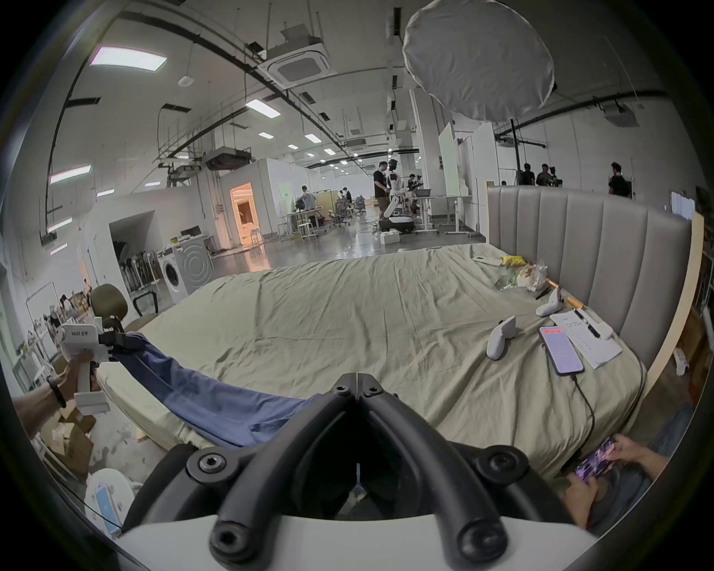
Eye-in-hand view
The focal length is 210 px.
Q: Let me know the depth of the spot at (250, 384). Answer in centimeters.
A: 41 cm.
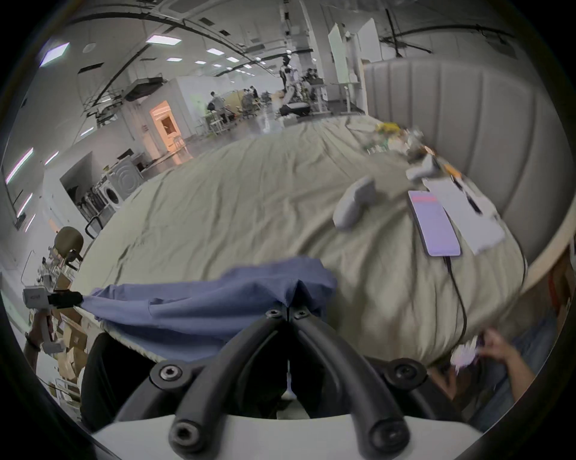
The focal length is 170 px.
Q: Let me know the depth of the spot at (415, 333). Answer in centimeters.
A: 15 cm.
